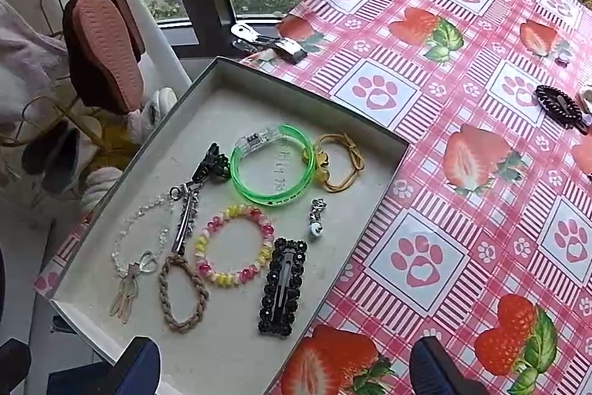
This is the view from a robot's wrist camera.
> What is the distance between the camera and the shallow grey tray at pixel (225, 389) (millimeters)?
around 303 millimeters
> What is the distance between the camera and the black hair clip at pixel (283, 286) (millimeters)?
around 313 millimeters
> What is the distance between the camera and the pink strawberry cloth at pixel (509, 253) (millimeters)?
around 311 millimeters
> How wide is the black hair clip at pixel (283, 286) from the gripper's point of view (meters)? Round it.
around 0.03 meters
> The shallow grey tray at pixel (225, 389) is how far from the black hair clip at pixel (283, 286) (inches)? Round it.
around 4 inches
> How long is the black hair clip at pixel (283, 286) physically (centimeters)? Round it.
around 8 centimeters
